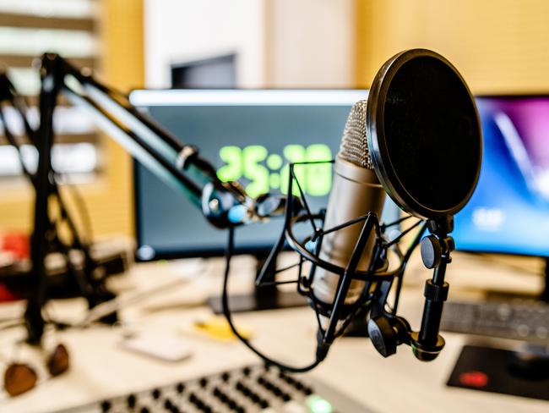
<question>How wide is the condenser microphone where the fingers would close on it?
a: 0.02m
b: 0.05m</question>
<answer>b</answer>
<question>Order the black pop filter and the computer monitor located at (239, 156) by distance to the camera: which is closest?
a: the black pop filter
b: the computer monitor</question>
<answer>a</answer>
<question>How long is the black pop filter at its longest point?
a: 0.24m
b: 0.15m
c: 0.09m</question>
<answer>b</answer>
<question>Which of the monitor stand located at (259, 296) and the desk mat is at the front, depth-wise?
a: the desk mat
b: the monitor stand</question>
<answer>a</answer>
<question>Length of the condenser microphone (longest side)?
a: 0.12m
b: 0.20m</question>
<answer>b</answer>
